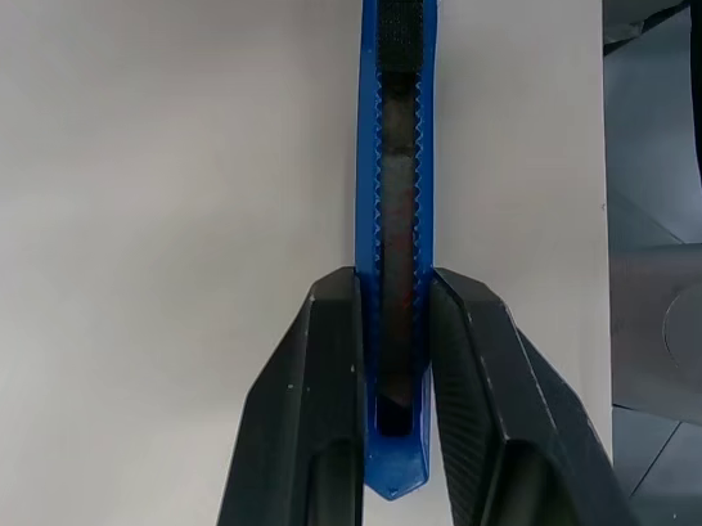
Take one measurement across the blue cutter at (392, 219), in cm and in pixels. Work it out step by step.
Real span ≈ 1.4 cm
Opposite edges: (355, 219), (432, 221)
Span in the image = √((432 − 355)² + (221 − 219)²) = 77 px
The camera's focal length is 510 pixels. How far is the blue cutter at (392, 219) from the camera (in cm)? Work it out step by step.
Depth = focal length × real span ÷ span in the image = 510 × 1.4 ÷ 77 = 9.3 cm
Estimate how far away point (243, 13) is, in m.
0.107
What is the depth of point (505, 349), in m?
0.069
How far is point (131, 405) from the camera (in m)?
0.102
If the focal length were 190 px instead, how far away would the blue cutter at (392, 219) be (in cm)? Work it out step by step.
Depth = focal length × real span ÷ span in the image = 190 × 1.4 ÷ 77 = 3.5 cm
